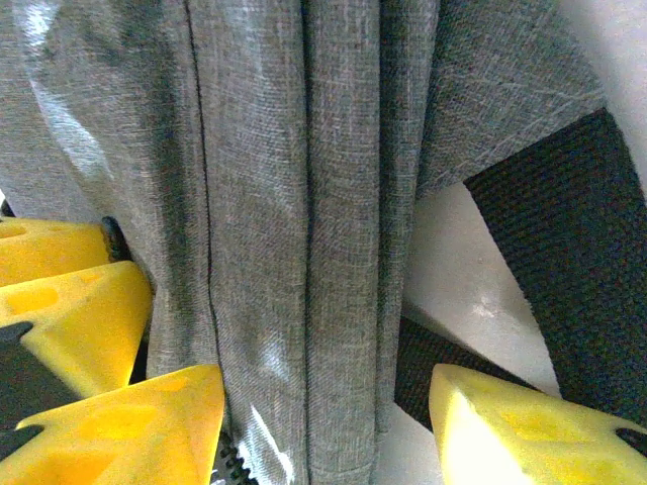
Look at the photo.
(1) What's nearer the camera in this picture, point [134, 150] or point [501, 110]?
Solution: point [501, 110]
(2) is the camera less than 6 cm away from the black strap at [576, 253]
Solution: no
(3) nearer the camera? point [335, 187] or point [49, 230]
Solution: point [335, 187]
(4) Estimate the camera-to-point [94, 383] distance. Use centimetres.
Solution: roughly 9.3 cm
